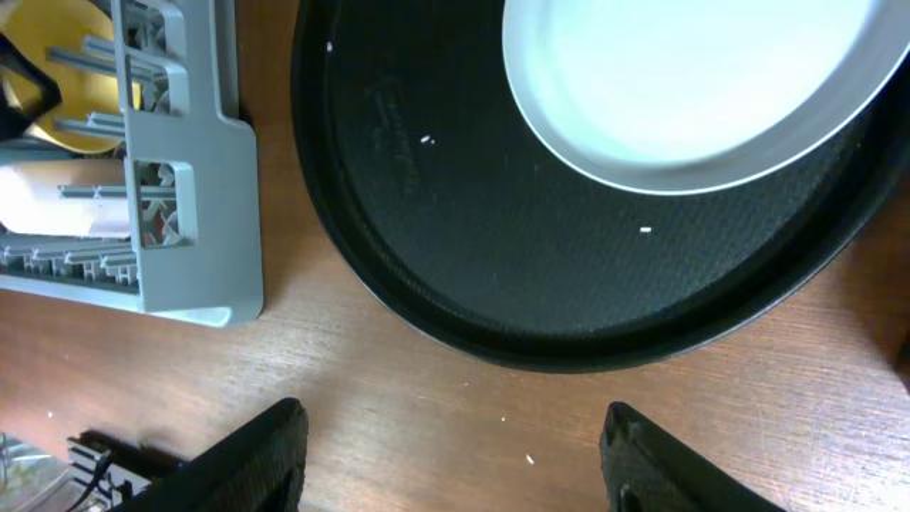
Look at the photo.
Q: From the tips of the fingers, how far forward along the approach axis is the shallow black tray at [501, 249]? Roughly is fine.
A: ~20 centimeters
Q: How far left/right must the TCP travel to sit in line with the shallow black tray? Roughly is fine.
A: 3 centimeters to the right
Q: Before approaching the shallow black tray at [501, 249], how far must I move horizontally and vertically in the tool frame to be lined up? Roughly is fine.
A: 3 centimeters to the right, then 5 centimeters down
